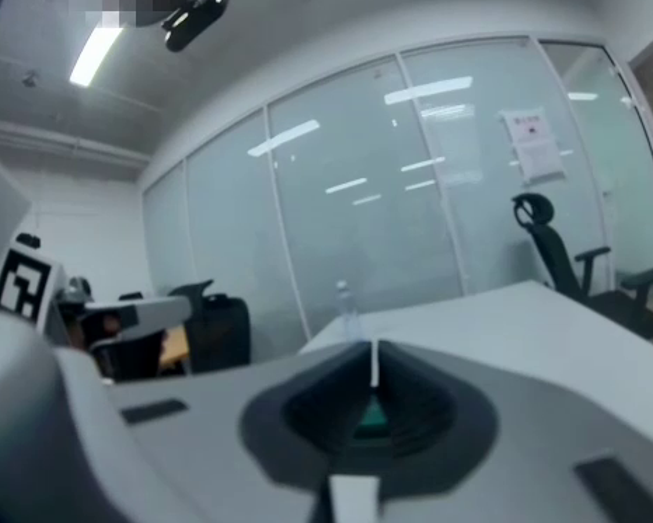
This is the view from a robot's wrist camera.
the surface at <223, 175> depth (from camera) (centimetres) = 171.5
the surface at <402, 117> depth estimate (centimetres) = 106.9
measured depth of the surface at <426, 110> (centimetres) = 100.2
